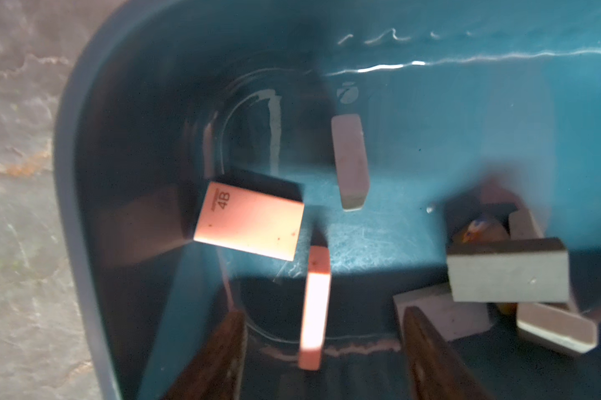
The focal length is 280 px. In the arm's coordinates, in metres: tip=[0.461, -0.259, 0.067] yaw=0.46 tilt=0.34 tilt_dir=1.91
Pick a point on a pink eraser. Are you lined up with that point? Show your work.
Pink eraser: pixel (317, 284)
Going straight down, the gripper lands at: (322, 283)
Gap right in the image: about -0.003 m
Gap up in the image: about -0.001 m
Image right, in the arm's axes = (cos(yaw), sin(yaw)) = (cos(0.46), sin(0.46)) = (0.896, 0.444)
Image up, in the arm's axes = (-sin(yaw), cos(yaw)) = (-0.444, 0.896)
Move = gap right * image right + gap up * image up = -0.003 * (0.896, 0.444) + (-0.001) * (-0.444, 0.896) = (-0.002, -0.002) m
New position = tip + move = (0.461, -0.259) + (-0.002, -0.002) = (0.459, -0.261) m
Length of the move = sqrt((-0.002)^2 + (-0.002)^2) = 0.003 m
Lined up (within 0.02 m)? 0.003 < 0.02, so yes
